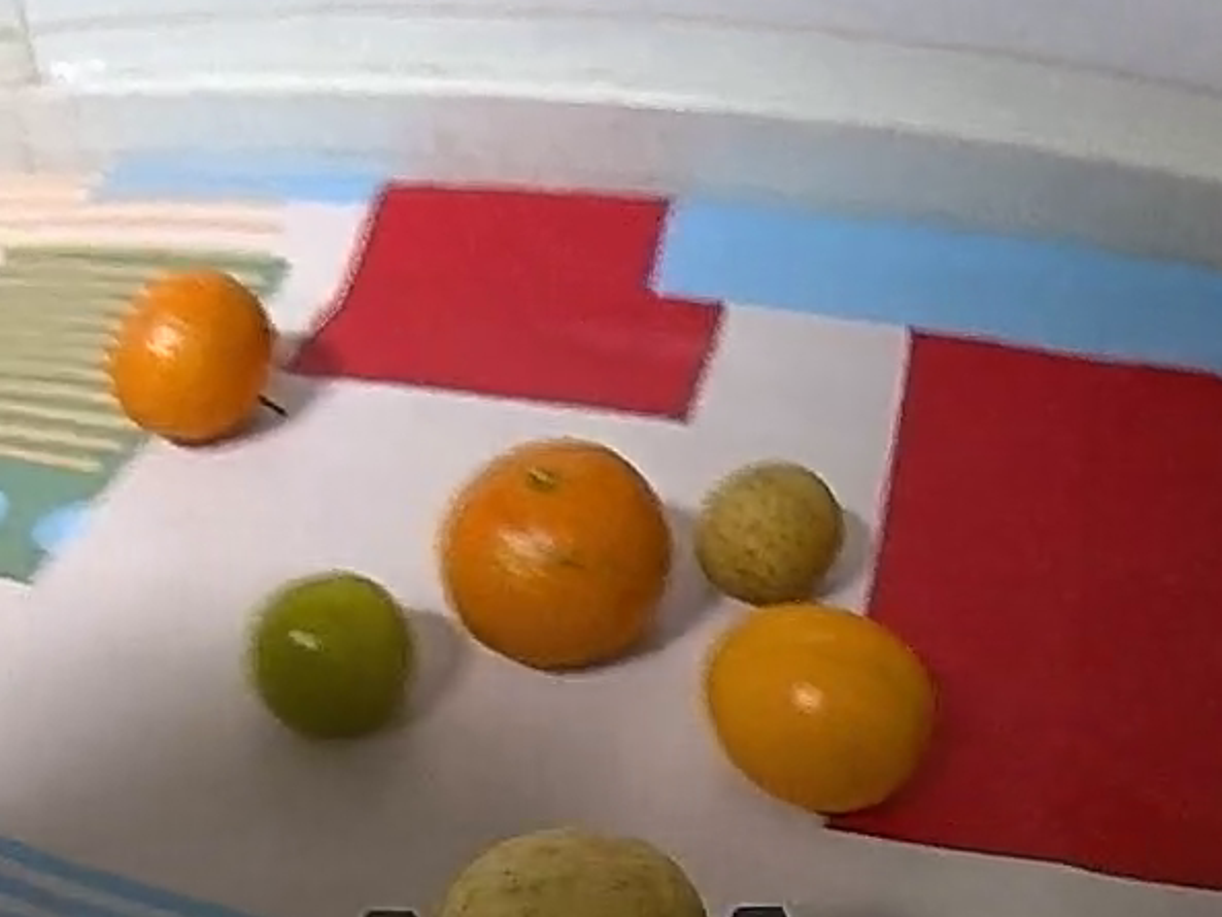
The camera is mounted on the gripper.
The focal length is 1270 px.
Input: is the green fruit at (328, 641) more than 0.056 metres across
1. Yes
2. No
Output: 2
Input: Which side of the image should the green fruit at (328, 641) move toward to become horizontally centred?
1. right
2. left
Output: 1
